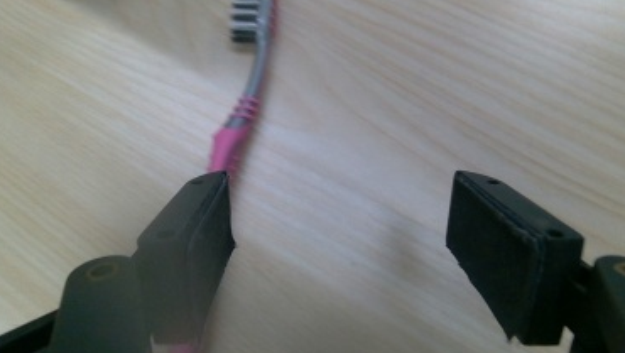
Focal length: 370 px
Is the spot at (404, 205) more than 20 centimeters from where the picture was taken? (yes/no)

No.

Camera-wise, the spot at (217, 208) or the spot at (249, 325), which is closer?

The spot at (217, 208).

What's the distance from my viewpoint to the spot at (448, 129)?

Roughly 14.5 centimeters.

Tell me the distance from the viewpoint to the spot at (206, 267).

Roughly 7.9 centimeters.

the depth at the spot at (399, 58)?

Roughly 15.3 centimeters.

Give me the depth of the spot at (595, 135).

Roughly 14.4 centimeters.

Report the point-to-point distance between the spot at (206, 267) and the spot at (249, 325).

Roughly 5.6 centimeters.

